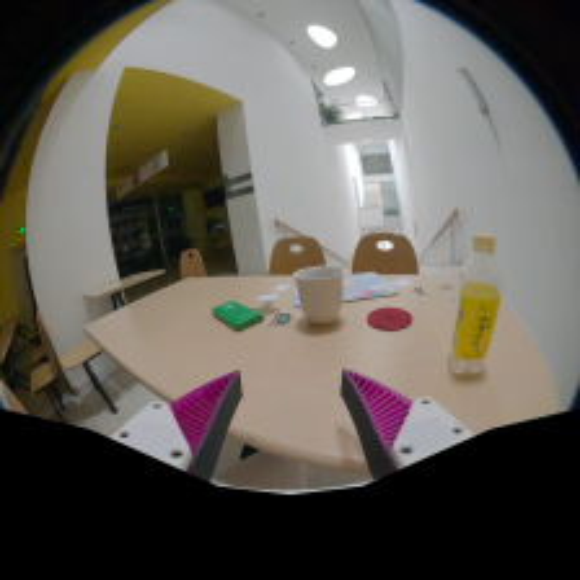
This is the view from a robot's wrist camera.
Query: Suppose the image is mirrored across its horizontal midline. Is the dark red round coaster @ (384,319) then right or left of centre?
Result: right
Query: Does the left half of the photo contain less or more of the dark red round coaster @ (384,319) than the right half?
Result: less
